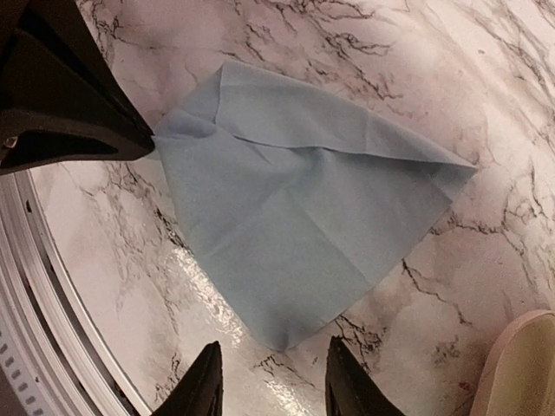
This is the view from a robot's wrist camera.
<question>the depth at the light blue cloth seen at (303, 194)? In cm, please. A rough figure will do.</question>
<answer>14</answer>
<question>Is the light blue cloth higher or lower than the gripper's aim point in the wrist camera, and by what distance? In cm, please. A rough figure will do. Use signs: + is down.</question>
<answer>-3</answer>
